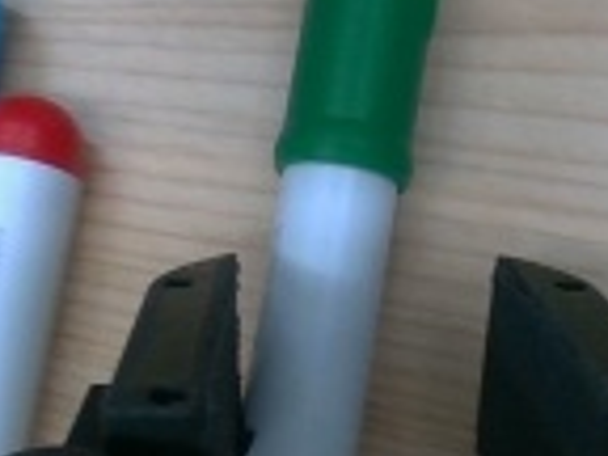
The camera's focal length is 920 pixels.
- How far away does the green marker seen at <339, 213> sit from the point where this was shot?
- Looks like 4.3in.
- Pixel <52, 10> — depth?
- About 5.3in from the camera.
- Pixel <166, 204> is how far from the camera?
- Roughly 5.0in from the viewpoint.
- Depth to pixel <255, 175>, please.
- Around 5.0in.
